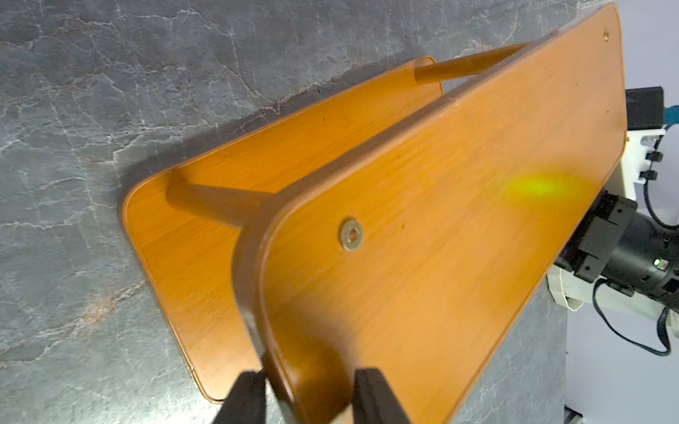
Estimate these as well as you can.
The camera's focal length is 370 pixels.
**What's the z-distance of pixel [40, 196] from the camera?**
15.8 cm.

**90 cm: is pixel [544, 346] farther than that from the camera?**
No.

**Depth of pixel [248, 161] minus depth of pixel [524, 93]?**
5.9 cm.

**I'd like the distance from the camera to pixel [309, 197].**
8.7 cm.

